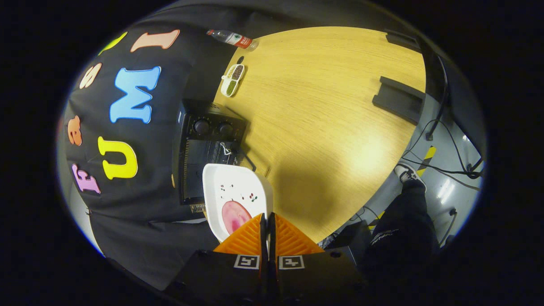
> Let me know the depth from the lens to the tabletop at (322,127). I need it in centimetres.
25.2 centimetres from the camera.
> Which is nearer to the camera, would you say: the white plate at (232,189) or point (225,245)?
Point (225,245), it seems.
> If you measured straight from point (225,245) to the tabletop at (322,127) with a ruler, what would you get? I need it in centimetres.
About 25.2 centimetres.
